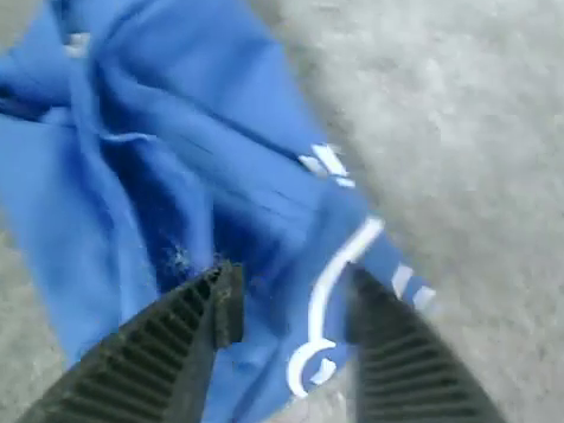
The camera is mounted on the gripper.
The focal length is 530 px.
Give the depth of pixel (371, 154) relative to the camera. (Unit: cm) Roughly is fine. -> 22 cm
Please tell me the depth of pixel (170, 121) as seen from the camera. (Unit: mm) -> 194 mm
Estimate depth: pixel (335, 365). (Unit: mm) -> 217 mm
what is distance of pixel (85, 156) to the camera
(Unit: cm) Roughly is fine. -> 18 cm
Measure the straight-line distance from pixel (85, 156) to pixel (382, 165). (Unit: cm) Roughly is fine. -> 11 cm
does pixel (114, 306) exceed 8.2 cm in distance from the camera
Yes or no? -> yes
